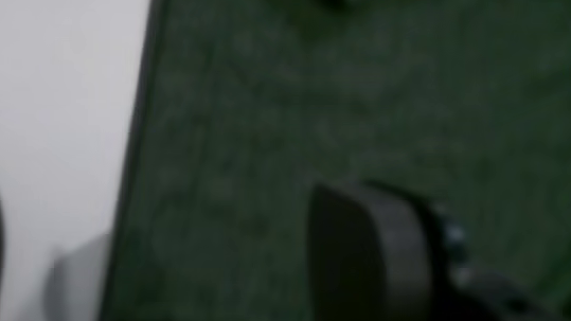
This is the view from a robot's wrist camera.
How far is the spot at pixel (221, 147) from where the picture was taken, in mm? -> 184 millimeters
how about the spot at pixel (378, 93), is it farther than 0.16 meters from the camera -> yep
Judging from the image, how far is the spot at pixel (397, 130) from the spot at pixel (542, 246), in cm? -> 7.2 centimeters
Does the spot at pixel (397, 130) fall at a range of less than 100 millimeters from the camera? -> nope
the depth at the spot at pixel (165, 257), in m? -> 0.174 meters
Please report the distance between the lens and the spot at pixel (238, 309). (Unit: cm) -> 18.2 centimeters
